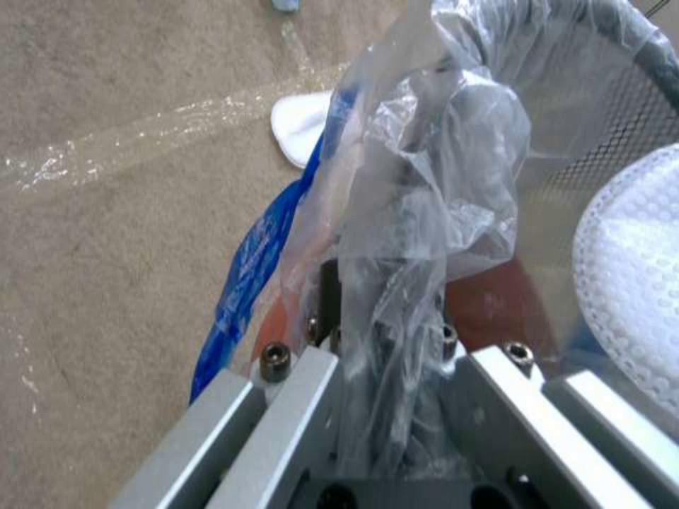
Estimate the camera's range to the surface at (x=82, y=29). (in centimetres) About 43 cm from the camera.
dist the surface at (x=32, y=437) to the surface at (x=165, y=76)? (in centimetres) Looks like 36 cm.
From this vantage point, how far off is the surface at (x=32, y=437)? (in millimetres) The depth is 305 mm.
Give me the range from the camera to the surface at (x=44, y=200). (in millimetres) The camera is 356 mm from the surface at (x=44, y=200).
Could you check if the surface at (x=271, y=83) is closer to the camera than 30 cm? No.
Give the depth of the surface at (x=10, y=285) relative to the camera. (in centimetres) I'd say 32 cm.
